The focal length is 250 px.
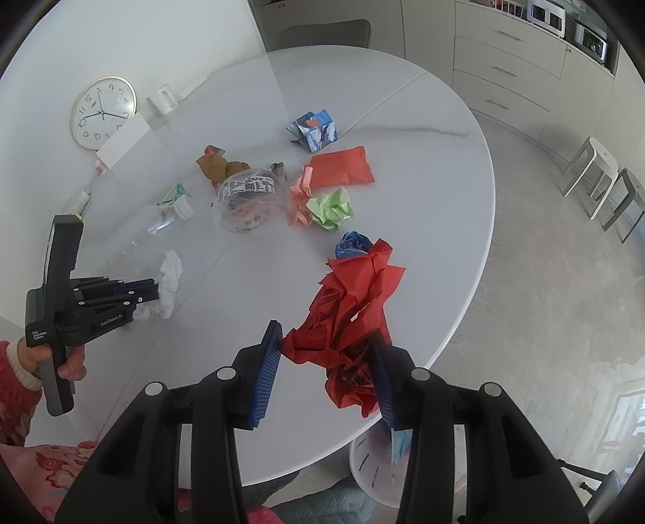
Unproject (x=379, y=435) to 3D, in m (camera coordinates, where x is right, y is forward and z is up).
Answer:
(0.142, 0.494, -0.416)

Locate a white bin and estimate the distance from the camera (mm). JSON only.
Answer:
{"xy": [375, 472], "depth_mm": 362}

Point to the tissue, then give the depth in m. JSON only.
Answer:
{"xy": [169, 278], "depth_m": 0.260}

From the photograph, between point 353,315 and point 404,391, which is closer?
point 404,391

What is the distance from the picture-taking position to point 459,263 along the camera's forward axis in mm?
213

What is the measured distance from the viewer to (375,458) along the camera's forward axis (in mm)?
414

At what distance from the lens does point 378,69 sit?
1.427 feet

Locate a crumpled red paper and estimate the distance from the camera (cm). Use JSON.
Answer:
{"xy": [355, 306], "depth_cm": 10.5}

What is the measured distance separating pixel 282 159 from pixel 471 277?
0.282m

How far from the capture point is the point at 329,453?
6.51 inches

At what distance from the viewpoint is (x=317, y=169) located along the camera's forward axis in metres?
0.272

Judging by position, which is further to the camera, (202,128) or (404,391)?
(202,128)

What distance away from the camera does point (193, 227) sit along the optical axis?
30.1cm

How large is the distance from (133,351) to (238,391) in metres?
0.280

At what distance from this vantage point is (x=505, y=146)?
3.957 feet

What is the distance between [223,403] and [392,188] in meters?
0.265

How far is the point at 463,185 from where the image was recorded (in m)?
0.251

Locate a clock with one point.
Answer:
(103, 111)

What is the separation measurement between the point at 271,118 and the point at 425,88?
0.308m

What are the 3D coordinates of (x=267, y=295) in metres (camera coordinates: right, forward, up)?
(-0.052, 0.237, -0.029)

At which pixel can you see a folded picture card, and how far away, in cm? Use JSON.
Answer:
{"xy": [317, 129], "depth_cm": 29.5}

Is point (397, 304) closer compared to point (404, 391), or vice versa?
point (404, 391)
